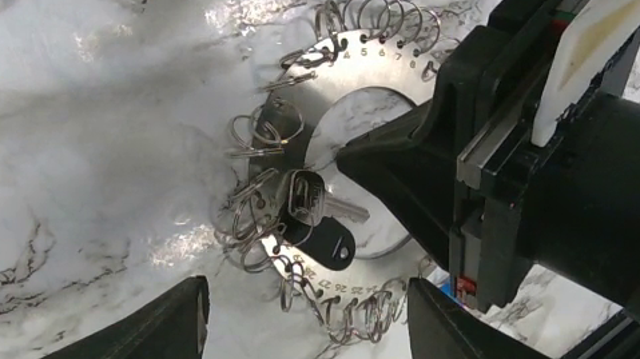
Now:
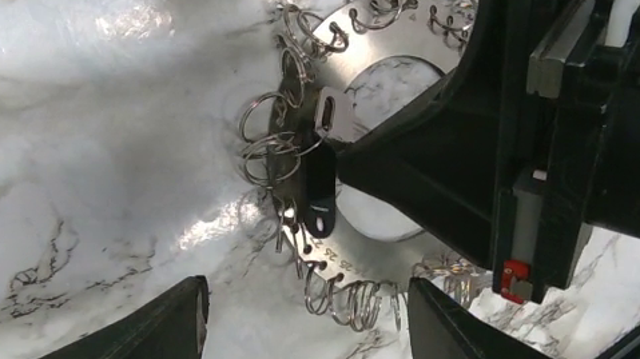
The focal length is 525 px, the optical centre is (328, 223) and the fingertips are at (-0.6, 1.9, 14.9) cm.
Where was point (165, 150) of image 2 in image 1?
[138, 156]
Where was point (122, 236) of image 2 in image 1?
[97, 238]
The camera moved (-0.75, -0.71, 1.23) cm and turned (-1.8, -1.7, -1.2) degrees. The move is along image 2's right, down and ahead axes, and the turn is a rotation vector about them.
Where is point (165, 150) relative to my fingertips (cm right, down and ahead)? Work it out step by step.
In image 1: (138, 156)
Lens distortion: small
With the camera's turn undone = (138, 156) rotated by (1.8, 1.7, 1.2) degrees = (156, 136)
Disparity in y = 136 - 150 = -14 px
Pixels from centre = 136 - 223 = -87 px
Depth = (focal length * move down - pixels from centre * move ahead) / disparity = (525 * (-0.71) - (-87) * 1.23) / (-14) = (-372.75 - (-107.01)) / (-14) = -265.74 / (-14) = 19.0 cm
Right of the camera = (x - centre x) * depth / focal length = (165 - 328) * 19.0 / 525 = -5.9 cm
Down from the camera = (y - centre y) * depth / focal length = (150 - 223) * 19.0 / 525 = -2.6 cm
Offset = (right, down, depth) - fingertips = (-5.9, -2.6, 19.0) - (-0.6, 1.9, 14.9) = (-5.3, -4.5, 4.1) cm
Would the fingertips close on that exact spot? no
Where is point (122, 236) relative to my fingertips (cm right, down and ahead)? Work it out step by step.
In image 1: (97, 238)
Lens distortion: small
With the camera's turn undone = (97, 238) rotated by (1.8, 1.7, 1.2) degrees = (115, 217)
Disparity in y = 217 - 236 = -19 px
Pixels from centre = 217 - 223 = -6 px
Depth = (focal length * move down - pixels from centre * move ahead) / disparity = (525 * (-0.71) - (-6) * 1.23) / (-19) = (-372.75 - (-7.38)) / (-19) = -365.37 / (-19) = 19.2 cm
Right of the camera = (x - centre x) * depth / focal length = (122 - 328) * 19.2 / 525 = -7.5 cm
Down from the camera = (y - centre y) * depth / focal length = (236 - 223) * 19.2 / 525 = 0.5 cm
Offset = (right, down, depth) - fingertips = (-7.5, 0.5, 19.2) - (-0.6, 1.9, 14.9) = (-6.9, -1.4, 4.3) cm
Would the fingertips close on that exact spot? no
